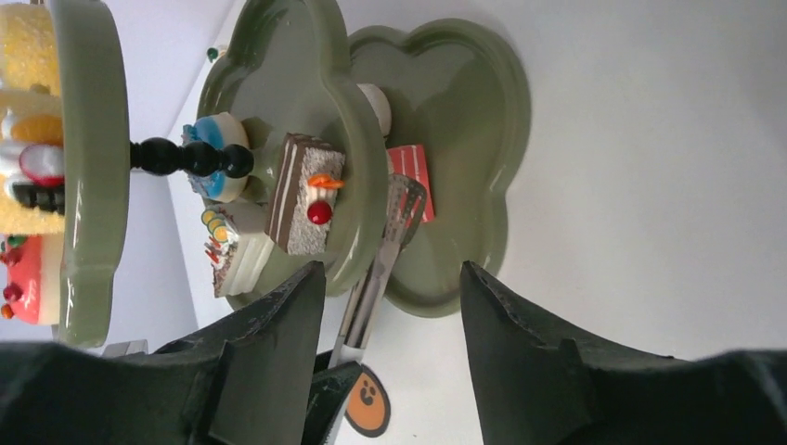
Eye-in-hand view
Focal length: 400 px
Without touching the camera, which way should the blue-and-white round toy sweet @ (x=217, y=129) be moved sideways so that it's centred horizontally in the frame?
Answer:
right
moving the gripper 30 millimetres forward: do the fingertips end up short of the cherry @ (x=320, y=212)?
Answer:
yep
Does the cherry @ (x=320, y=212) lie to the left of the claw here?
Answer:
yep
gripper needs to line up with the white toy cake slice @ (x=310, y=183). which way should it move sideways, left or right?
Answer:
left
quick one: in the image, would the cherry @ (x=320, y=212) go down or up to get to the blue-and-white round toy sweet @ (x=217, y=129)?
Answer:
up
